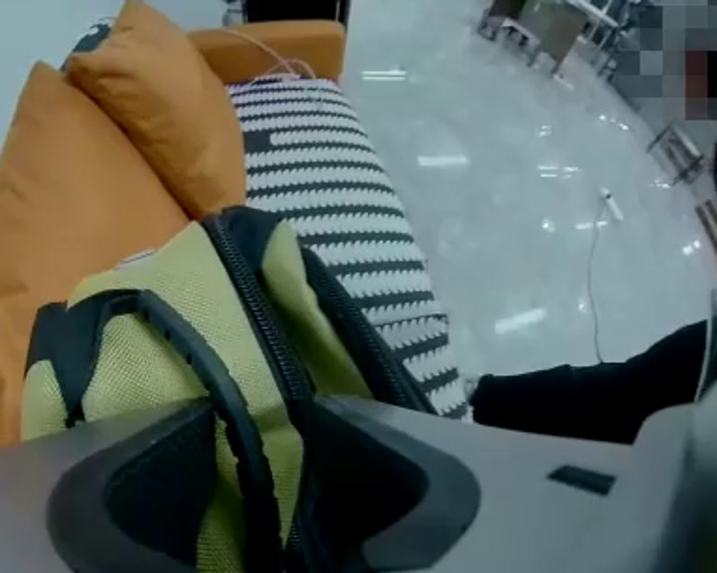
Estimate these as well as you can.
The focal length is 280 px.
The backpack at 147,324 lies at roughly 9 cm from the camera.
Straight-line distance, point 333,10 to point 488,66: 133 cm.
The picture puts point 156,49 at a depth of 25 cm.
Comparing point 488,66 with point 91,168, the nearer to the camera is point 91,168.
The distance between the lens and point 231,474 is 10 cm.
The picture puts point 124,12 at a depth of 27 cm.
